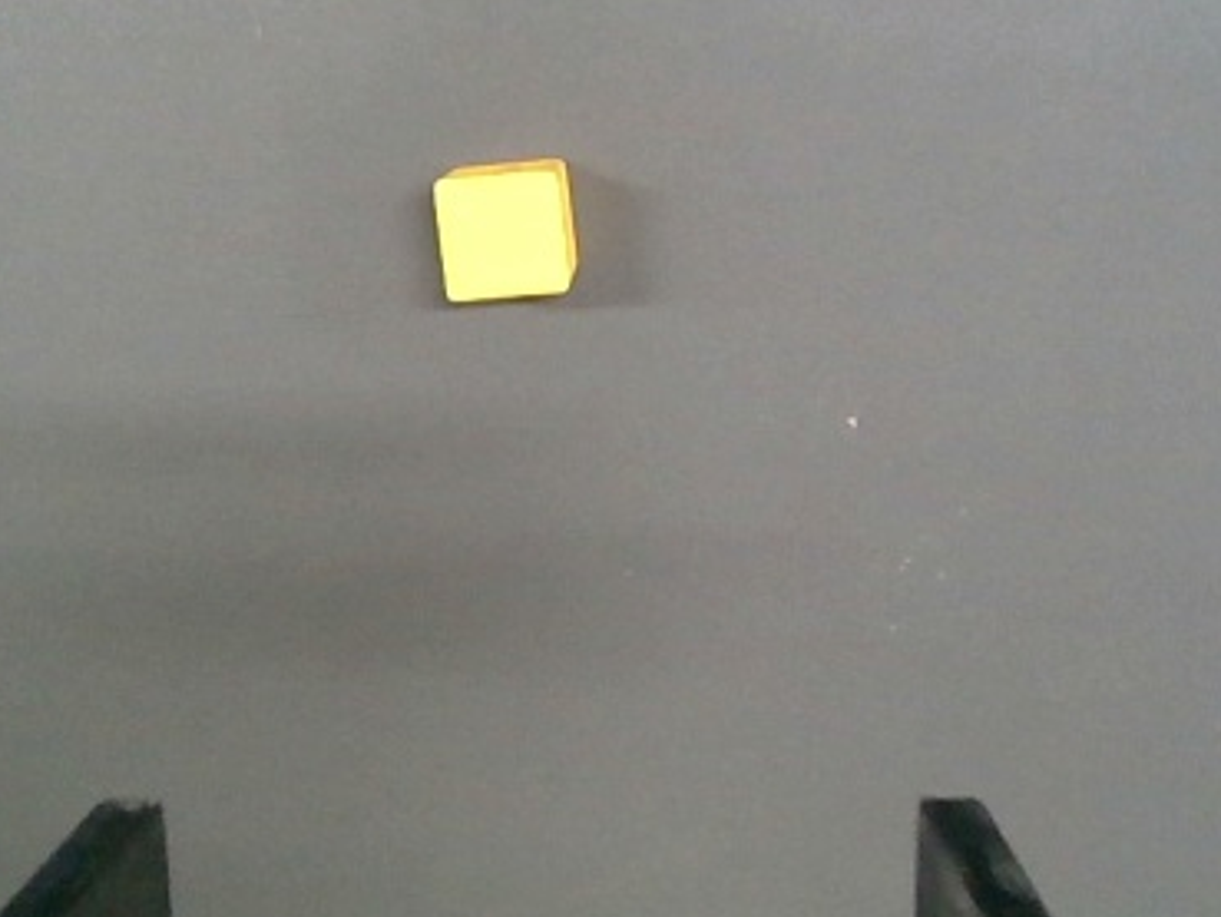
Tell me the width of the smooth yellow block at column 507, row 236 in the real world. Answer: 51 mm
What's the distance from my viewpoint to the smooth yellow block at column 507, row 236? Answer: 509 mm
